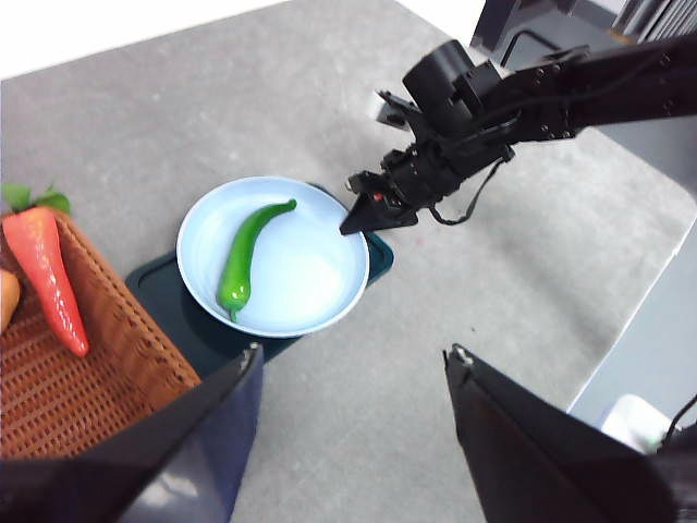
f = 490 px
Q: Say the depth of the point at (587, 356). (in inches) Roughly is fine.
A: 23
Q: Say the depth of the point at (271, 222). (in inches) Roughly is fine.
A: 24
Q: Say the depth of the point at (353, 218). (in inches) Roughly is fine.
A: 23
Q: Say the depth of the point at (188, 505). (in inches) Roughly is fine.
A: 3
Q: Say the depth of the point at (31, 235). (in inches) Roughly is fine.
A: 17
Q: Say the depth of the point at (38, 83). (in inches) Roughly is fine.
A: 26
